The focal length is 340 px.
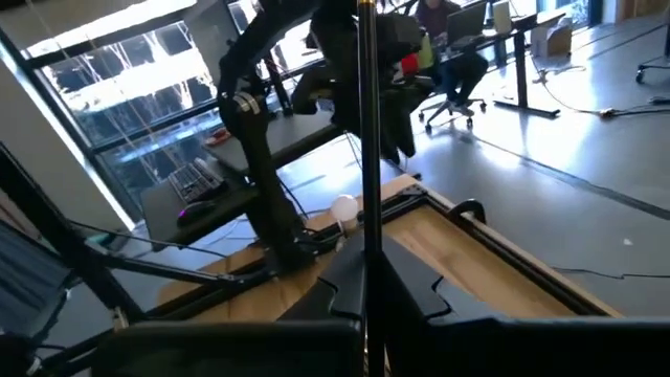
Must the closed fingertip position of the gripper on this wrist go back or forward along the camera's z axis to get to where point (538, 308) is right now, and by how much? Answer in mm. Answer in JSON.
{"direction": "forward", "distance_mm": 420}

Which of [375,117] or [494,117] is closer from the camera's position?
[375,117]

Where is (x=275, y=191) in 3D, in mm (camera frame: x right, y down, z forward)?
(-140, 6, 720)

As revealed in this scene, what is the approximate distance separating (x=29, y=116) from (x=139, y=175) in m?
0.96

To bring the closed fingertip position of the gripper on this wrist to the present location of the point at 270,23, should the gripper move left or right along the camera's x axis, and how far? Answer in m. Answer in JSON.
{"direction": "left", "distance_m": 0.101}

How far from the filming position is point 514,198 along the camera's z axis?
2105 mm

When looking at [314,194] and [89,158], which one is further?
[89,158]

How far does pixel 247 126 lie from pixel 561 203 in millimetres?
1966

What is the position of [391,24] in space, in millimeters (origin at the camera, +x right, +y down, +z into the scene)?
(48, -160, 330)

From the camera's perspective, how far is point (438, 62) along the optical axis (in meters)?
2.39

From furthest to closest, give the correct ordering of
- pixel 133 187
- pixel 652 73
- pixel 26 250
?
1. pixel 133 187
2. pixel 652 73
3. pixel 26 250

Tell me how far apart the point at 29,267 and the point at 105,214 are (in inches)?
31.19

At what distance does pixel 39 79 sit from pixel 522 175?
4027 millimetres

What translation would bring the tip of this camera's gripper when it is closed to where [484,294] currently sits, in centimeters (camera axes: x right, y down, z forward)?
(23.5, 16.5, 47.3)

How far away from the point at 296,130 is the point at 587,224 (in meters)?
1.57

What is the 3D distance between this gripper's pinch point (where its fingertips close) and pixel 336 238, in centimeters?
72.3

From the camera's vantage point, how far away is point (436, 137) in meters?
3.20

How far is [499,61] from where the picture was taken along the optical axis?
12.876 ft

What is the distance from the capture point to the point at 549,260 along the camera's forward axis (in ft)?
5.33

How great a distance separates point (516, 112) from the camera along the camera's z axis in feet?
10.28

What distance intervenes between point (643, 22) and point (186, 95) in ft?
17.61

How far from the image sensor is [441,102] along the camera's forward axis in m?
3.54

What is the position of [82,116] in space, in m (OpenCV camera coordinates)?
(-2.434, -0.669, 3.142)

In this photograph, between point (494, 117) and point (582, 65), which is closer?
point (494, 117)

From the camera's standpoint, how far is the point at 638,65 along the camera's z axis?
3127 millimetres

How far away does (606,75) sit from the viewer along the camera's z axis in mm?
3164

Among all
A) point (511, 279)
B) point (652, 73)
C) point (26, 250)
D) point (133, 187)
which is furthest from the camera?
point (133, 187)
